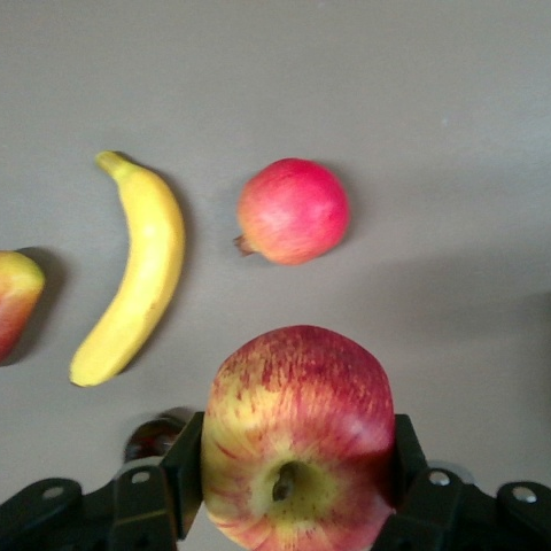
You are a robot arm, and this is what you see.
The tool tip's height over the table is 21.3 centimetres.
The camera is 36.5 centimetres above the table.
